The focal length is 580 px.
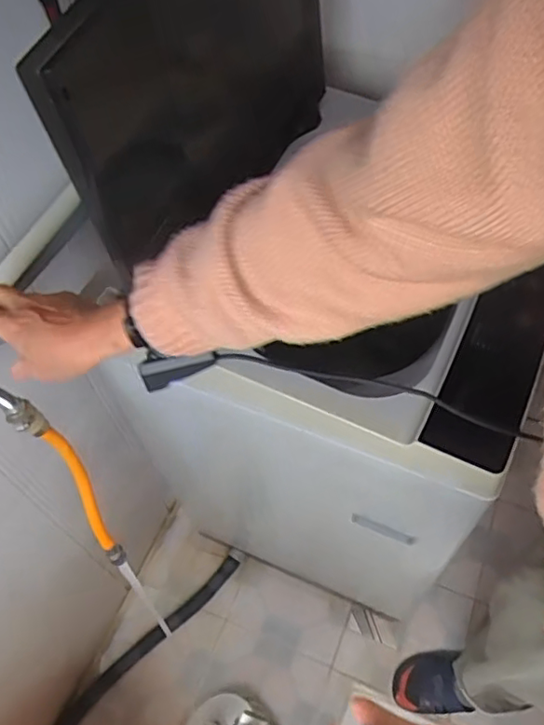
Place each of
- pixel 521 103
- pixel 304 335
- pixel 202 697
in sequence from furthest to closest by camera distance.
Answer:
1. pixel 202 697
2. pixel 304 335
3. pixel 521 103

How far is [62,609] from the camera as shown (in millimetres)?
1161

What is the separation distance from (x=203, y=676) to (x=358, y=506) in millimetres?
500

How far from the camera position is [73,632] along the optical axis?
1205 millimetres

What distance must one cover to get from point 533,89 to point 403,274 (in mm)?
130

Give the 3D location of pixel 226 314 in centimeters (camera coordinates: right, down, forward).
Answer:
(-3.5, -3.7, 45.1)

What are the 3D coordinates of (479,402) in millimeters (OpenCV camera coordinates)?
(222, 42, 624)

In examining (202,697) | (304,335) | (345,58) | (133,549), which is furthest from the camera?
(133,549)

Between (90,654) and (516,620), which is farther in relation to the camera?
(90,654)

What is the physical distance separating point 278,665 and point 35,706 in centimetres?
49.9

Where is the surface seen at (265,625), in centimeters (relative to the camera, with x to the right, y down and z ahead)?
(-1.6, 59.8, 132.3)

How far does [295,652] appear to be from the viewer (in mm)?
1288

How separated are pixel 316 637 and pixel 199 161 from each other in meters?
1.044

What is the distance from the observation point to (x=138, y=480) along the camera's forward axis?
1.309 m

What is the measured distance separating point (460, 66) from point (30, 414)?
52.8 cm

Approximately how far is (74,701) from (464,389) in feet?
3.635

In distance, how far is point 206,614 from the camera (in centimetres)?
132.3

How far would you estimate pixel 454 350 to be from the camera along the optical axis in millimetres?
625

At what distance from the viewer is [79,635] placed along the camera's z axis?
1.227 meters

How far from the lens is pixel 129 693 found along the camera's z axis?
4.079ft

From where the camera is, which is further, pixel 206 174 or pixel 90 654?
pixel 90 654

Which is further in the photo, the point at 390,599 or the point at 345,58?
the point at 390,599

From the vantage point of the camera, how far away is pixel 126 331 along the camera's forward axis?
490mm
